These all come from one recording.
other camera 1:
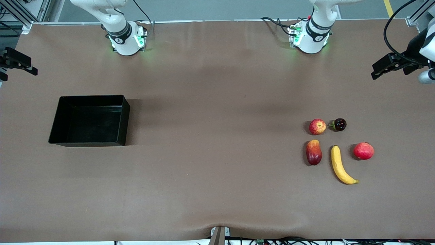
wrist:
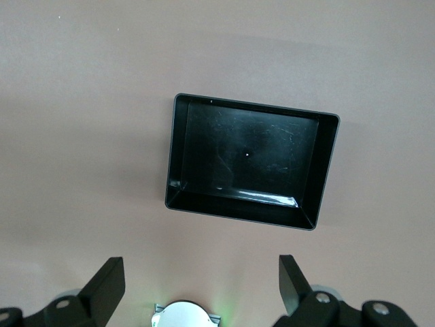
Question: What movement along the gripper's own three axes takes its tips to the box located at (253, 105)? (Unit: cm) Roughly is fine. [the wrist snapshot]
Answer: 8 centimeters right, 14 centimeters up and 39 centimeters forward in the hand's frame.

